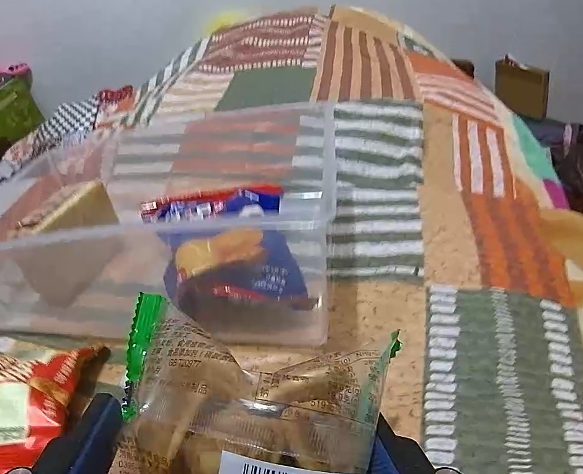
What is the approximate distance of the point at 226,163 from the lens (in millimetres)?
311

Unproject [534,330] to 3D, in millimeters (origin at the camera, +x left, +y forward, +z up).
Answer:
(-129, 167, -41)

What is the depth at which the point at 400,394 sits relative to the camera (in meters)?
0.152

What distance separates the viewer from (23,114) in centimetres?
138.2

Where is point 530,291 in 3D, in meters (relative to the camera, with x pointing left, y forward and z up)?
(-0.138, 0.187, -0.023)

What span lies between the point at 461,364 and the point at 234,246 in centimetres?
11.5

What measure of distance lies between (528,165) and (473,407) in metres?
0.324

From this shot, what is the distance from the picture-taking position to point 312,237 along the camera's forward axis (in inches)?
5.52

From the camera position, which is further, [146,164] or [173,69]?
[173,69]

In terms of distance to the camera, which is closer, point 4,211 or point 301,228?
point 301,228

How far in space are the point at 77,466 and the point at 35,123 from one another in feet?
6.230

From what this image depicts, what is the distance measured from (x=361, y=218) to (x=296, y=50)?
1.138ft

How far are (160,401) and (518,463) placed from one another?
138mm

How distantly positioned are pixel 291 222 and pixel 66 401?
0.125m

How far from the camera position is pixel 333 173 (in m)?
0.160

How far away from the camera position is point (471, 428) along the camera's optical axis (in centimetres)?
13.0

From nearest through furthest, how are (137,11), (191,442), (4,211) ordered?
(191,442), (4,211), (137,11)

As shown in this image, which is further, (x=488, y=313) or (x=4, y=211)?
(x=4, y=211)

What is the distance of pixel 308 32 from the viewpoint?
0.521 m

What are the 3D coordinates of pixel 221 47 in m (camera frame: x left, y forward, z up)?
(0.096, 0.548, 0.302)

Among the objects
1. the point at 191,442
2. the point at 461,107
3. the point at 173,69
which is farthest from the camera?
the point at 173,69

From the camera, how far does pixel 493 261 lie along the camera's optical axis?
0.205 m

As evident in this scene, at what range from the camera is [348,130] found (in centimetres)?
35.8
